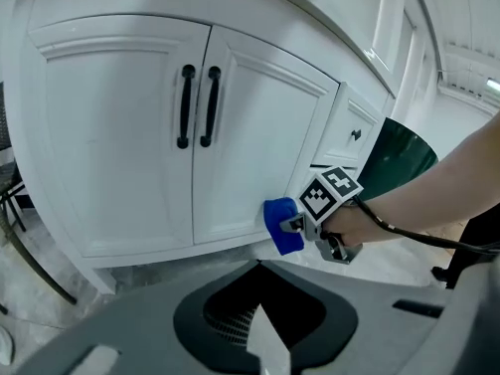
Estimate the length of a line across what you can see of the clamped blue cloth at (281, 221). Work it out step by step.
Real span ~ 14.5 cm
Edge pixels: (277, 199), (288, 253)
Apparent span = sqrt((288 - 277)**2 + (253 - 199)**2) = 55 px
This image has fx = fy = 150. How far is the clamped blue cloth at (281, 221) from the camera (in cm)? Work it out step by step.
Depth = focal length * real span / apparent span = 150 * 14.5 / 55 = 39.5 cm
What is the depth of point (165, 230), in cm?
28.8
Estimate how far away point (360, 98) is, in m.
0.333
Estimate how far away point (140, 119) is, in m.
0.173
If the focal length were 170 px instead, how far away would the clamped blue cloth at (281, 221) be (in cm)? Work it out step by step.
Depth = focal length * real span / apparent span = 170 * 14.5 / 55 = 44.8 cm
